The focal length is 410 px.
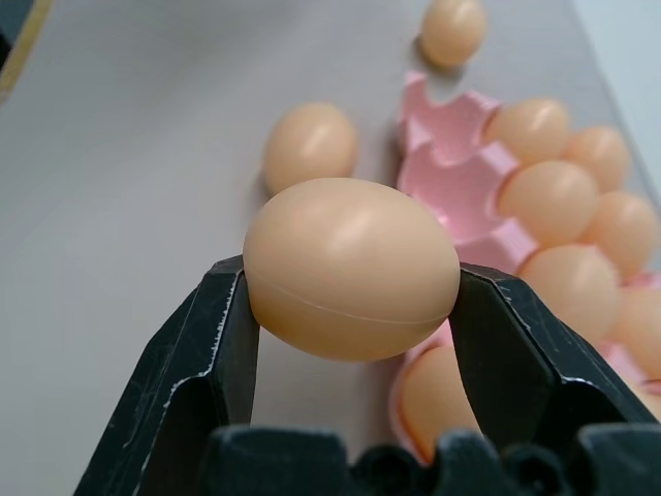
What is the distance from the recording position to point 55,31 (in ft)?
0.591

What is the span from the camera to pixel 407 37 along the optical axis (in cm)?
27.3

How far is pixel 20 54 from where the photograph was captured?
16.7 cm

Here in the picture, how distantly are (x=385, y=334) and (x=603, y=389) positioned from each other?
0.036 metres

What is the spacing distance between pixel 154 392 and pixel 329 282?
0.035 m

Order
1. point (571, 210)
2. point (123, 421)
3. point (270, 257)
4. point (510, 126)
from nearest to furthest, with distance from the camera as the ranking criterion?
1. point (123, 421)
2. point (270, 257)
3. point (571, 210)
4. point (510, 126)

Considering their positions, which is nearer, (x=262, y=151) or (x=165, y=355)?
(x=165, y=355)

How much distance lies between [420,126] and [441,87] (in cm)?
6.4

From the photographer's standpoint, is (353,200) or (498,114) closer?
(353,200)

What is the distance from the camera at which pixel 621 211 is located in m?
0.185

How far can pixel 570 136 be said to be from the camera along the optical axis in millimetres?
218

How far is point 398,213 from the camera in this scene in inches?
3.38

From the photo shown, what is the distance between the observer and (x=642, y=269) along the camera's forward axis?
0.182 meters

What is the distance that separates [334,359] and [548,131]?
0.176 m

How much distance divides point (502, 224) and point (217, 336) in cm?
14.2

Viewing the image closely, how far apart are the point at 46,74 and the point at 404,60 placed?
0.645ft

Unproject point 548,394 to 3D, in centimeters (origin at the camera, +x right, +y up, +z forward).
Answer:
(3.3, -2.2, 6.0)

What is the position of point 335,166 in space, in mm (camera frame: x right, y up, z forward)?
(4, 31, 158)

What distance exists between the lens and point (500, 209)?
0.599ft

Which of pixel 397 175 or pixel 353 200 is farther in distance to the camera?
pixel 397 175

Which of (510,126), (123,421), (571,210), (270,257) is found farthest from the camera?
(510,126)

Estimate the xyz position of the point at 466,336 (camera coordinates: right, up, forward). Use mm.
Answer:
(30, -19, 86)

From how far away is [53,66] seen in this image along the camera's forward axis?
0.563 ft
